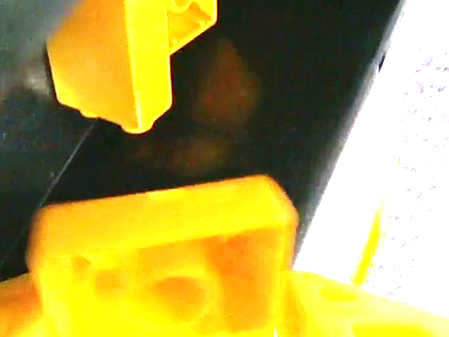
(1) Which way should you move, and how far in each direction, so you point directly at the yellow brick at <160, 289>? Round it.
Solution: 0 cm to the left, 1 cm up.
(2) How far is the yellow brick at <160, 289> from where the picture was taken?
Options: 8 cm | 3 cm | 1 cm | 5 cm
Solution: 8 cm
